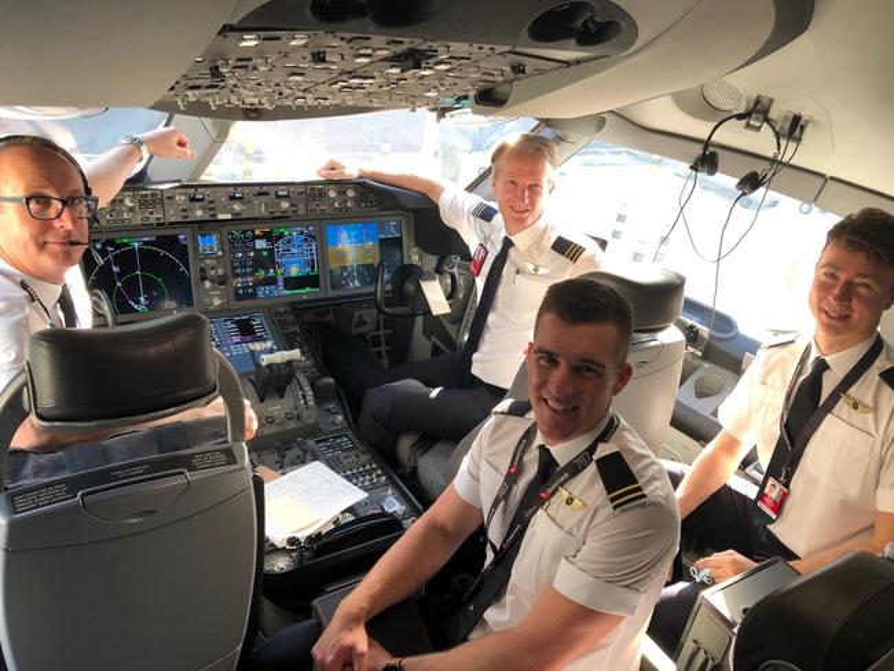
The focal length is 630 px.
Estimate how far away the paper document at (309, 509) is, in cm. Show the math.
Edge pixels: (266, 538), (366, 493)
Physical size: about 37.8 cm
Size in the image = sqrt((366 - 266)^2 + (538 - 493)^2) = 110 px
Depth = focal length * physical size / size in the image = 630 * 37.8 / 110 = 216.5 cm
